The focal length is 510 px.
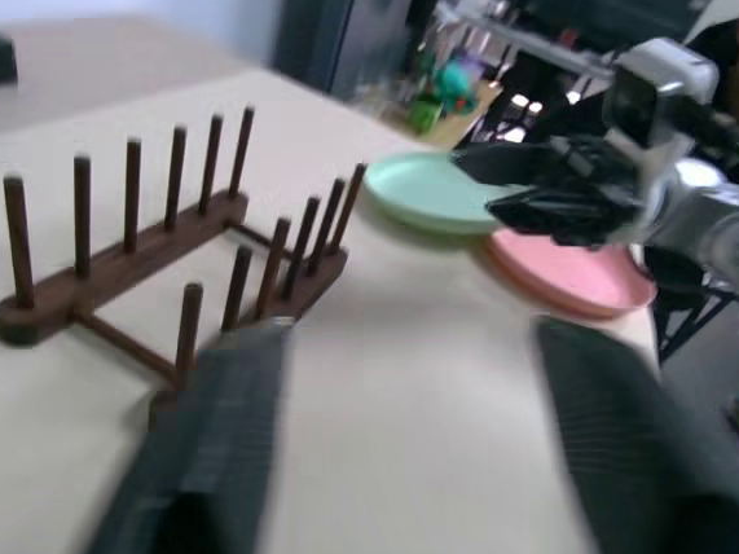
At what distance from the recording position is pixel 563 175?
0.332 m

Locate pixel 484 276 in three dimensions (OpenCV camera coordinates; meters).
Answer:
(0.103, 0.000, 0.459)

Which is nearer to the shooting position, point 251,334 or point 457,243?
point 251,334

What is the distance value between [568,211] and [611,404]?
26.0cm

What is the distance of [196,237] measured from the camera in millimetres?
347

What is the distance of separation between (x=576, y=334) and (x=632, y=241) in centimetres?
28.9

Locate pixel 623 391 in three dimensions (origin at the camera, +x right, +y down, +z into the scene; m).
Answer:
(0.036, 0.017, 0.073)

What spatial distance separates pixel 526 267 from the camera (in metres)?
0.461

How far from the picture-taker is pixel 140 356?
0.847 feet

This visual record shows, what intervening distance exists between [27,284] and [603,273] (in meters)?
0.475

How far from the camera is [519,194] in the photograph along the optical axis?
0.316m

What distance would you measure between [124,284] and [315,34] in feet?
2.785

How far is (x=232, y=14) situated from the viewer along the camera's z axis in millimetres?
886

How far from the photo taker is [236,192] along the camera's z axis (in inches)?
14.84

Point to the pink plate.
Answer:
[572, 273]

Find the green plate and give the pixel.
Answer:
[436,190]

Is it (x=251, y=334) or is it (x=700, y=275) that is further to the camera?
(x=700, y=275)

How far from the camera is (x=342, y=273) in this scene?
39.2 cm

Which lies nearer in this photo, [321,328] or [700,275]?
[321,328]
